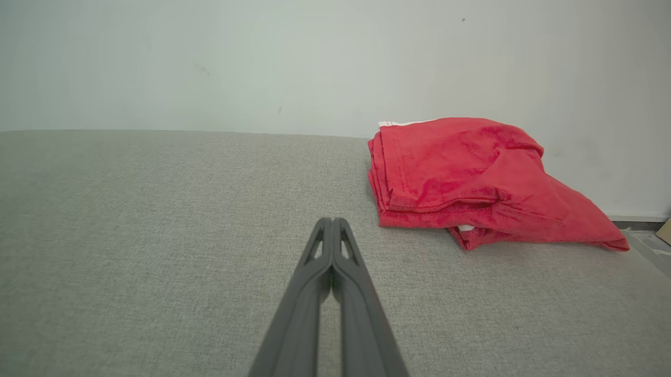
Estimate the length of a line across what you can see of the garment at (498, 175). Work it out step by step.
Physical span ≈ 11.2 cm
Edges: (498, 241), (499, 122)
Span in the image = √((499 - 498)² + (241 - 122)²) = 119 px
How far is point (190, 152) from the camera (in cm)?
34.4
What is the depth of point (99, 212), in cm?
23.8
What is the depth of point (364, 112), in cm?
60.7
